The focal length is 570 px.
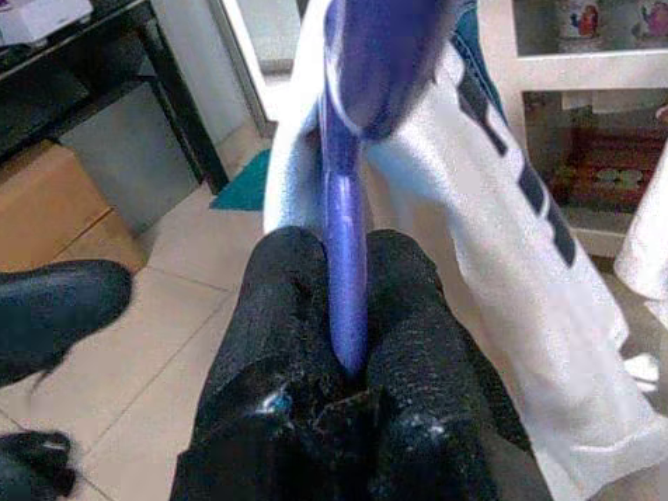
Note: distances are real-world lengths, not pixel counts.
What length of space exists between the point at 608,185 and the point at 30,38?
125.1cm

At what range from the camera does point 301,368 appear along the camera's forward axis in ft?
0.208

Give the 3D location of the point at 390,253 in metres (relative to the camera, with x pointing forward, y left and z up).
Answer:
(0.085, -0.009, 0.000)

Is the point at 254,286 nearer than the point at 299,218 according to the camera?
Yes

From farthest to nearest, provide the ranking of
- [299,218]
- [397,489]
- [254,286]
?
[299,218] > [254,286] > [397,489]

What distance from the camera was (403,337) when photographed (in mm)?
66

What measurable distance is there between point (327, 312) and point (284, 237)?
0.021 meters

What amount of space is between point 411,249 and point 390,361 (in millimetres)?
32

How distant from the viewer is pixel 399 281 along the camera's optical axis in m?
0.076

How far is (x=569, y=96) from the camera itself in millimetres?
927

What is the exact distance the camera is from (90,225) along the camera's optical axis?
4.440ft

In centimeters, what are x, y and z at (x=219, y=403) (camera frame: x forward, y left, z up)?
(6.3, 1.3, -1.7)

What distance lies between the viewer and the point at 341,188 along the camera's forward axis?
0.238 feet

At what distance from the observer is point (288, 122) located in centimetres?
10.7

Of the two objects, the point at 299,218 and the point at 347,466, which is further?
the point at 299,218

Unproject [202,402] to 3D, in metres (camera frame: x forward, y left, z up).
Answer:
(0.067, 0.015, -0.018)

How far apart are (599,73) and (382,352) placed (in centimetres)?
90.7

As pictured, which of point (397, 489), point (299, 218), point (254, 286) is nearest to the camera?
point (397, 489)

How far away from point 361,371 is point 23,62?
55.13 inches

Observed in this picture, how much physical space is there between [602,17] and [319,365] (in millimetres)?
1000

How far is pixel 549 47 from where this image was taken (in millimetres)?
897

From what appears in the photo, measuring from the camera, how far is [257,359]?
64 mm
